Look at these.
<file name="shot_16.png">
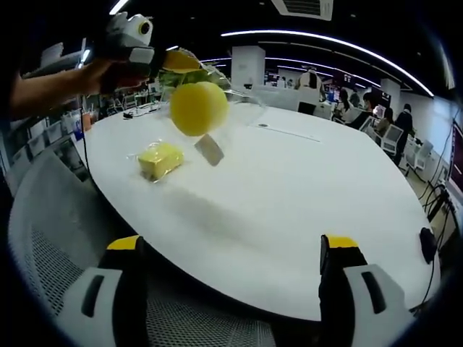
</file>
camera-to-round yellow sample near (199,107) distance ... 171 mm
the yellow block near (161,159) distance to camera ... 290 mm
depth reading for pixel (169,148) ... 328 mm
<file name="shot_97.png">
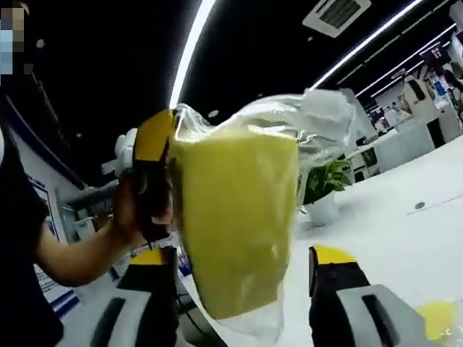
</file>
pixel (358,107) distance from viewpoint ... 4274 mm
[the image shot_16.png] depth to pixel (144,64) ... 135 mm
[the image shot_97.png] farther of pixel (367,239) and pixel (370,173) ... pixel (370,173)
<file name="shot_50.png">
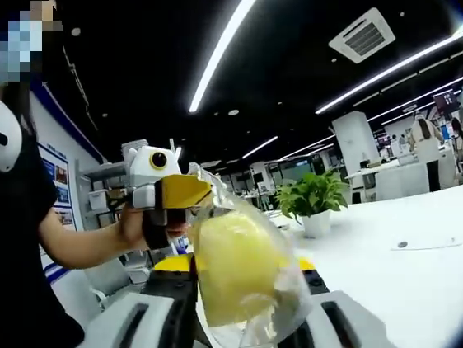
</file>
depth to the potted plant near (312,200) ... 682 mm
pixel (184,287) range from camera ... 69 mm
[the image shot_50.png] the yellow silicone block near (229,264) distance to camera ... 71 mm
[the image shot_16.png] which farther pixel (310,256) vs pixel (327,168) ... pixel (327,168)
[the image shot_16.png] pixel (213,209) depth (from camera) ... 238 mm
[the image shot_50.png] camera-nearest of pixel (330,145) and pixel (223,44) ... pixel (223,44)
